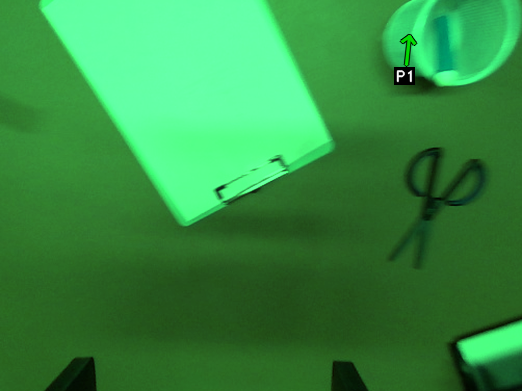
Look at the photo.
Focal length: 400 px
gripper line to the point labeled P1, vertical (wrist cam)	8.3 inches up
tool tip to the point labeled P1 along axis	9.4 inches
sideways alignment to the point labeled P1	6.7 inches to the right
